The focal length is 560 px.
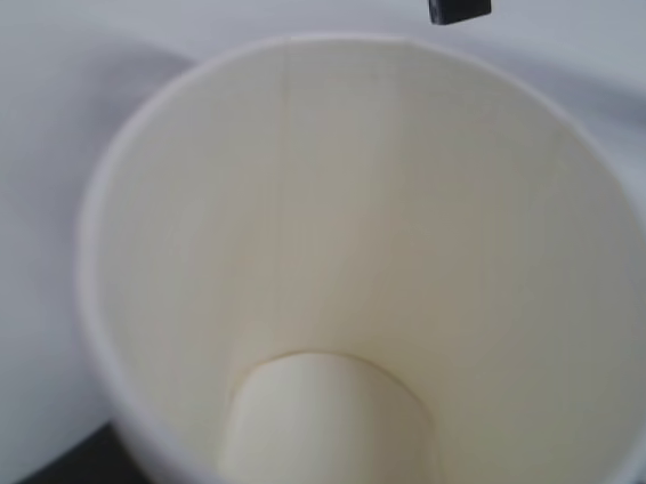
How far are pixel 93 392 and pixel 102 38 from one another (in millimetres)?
268

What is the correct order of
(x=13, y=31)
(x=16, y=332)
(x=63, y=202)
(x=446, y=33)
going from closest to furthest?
(x=16, y=332), (x=63, y=202), (x=13, y=31), (x=446, y=33)

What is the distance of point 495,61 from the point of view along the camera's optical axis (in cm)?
38.9

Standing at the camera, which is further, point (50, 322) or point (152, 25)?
point (152, 25)

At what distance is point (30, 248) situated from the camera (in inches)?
8.21

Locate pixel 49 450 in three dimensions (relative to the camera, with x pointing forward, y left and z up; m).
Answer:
(0.152, 0.072, -0.055)

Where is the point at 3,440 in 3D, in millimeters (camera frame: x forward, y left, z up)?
(153, 85, -52)

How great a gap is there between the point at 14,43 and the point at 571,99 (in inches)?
13.55

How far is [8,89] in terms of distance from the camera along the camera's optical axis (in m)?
0.297

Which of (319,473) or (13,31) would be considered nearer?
(319,473)

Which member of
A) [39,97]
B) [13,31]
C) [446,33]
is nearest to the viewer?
[39,97]

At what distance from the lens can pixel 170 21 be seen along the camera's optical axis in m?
0.390

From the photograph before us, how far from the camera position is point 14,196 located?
9.06 inches

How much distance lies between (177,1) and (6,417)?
0.349m

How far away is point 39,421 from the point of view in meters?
0.158

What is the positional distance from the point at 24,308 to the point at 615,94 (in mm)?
358

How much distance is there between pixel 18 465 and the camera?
0.486ft

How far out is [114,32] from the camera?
366 mm

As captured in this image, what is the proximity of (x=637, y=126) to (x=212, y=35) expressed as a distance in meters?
0.274

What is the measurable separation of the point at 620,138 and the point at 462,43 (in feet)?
0.467

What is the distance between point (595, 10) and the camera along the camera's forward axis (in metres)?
0.503

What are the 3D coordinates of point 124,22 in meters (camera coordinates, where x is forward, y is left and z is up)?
(0.381, 0.135, 0.150)

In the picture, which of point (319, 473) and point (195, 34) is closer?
point (319, 473)
